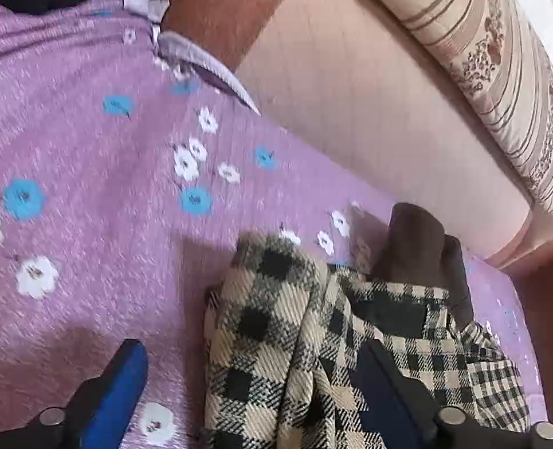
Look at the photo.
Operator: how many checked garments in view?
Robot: just one
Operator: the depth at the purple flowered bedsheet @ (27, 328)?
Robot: 0.112 m
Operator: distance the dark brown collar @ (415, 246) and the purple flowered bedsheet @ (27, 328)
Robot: 0.274 m
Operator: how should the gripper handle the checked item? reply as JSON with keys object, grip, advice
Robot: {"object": "checked garment", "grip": "gentle pinch on a raised fold", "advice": "lift slowly and avoid catching the sheet underneath"}
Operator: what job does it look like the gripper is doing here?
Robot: Looks like it's handling a piece of clothing on a bed, maybe to fold or pick it up.
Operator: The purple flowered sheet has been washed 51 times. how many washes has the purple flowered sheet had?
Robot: 51 washes
